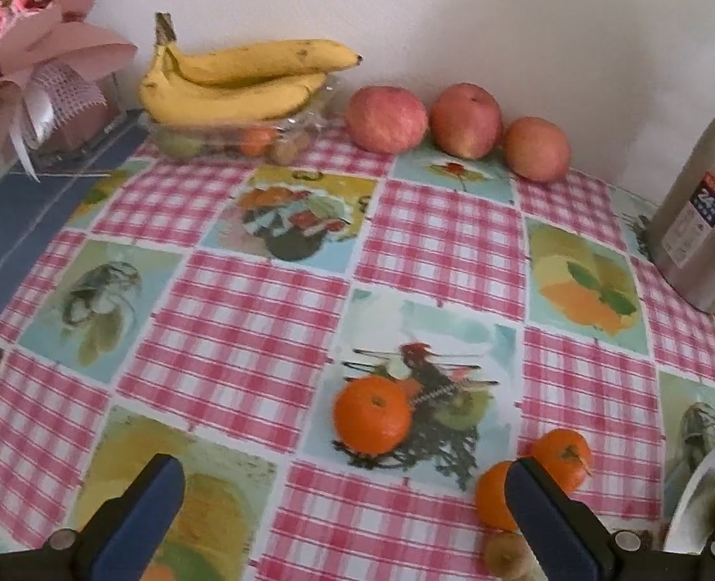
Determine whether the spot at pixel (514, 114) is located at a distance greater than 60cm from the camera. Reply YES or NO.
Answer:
NO
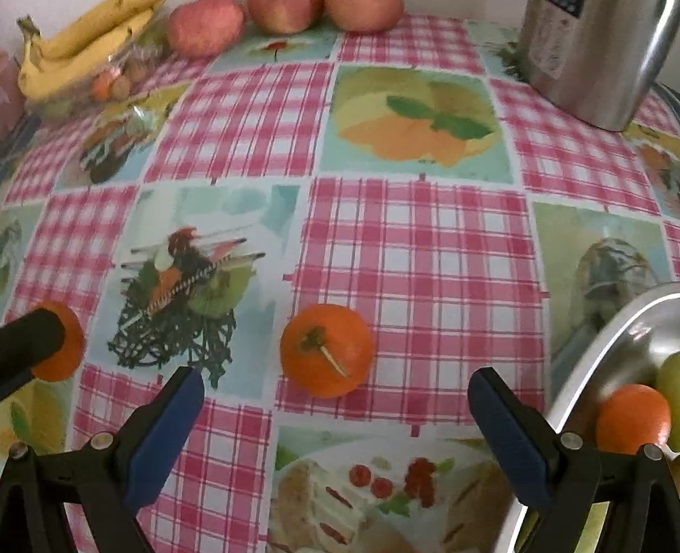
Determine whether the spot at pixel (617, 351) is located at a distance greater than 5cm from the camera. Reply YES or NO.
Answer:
YES
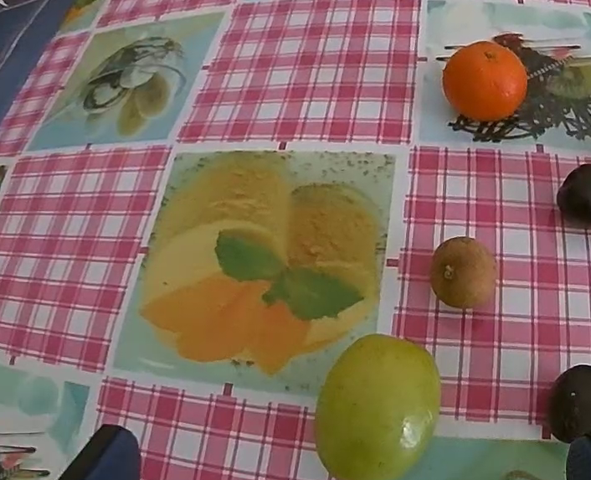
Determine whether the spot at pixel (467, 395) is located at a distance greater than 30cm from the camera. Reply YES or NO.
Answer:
NO
